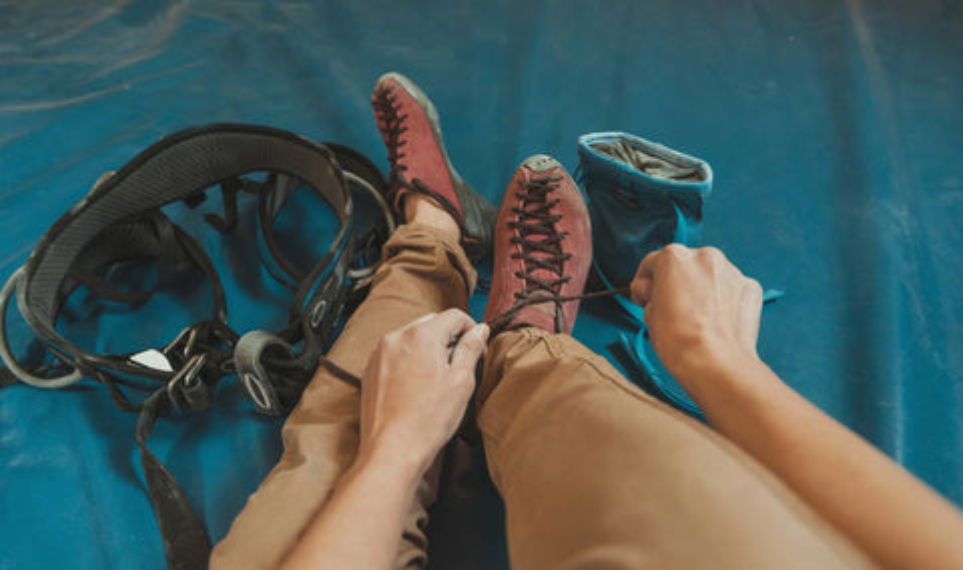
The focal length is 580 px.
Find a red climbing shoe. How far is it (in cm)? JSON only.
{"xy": [428, 161], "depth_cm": 62.4}
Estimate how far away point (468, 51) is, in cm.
76.4
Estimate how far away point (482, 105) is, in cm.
71.8
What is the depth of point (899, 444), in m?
0.484
